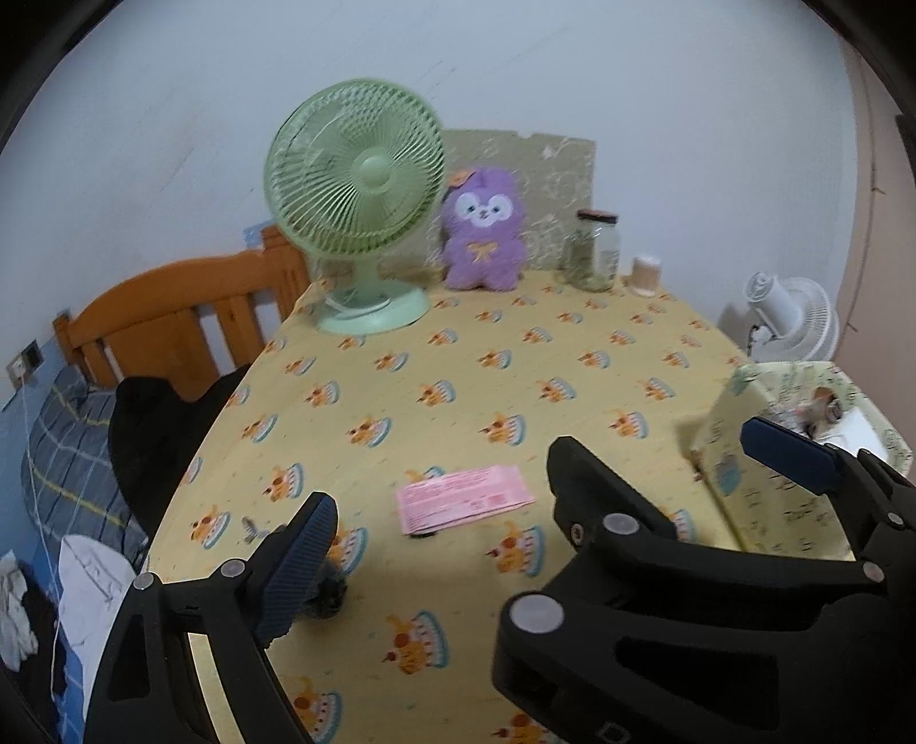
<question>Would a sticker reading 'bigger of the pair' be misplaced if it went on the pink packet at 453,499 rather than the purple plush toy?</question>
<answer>Yes</answer>
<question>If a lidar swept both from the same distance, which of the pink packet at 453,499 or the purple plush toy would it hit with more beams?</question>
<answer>The purple plush toy</answer>
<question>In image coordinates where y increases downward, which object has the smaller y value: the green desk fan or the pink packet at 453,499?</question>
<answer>The green desk fan</answer>
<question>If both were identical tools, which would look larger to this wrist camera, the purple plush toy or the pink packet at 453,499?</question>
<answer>The pink packet</answer>
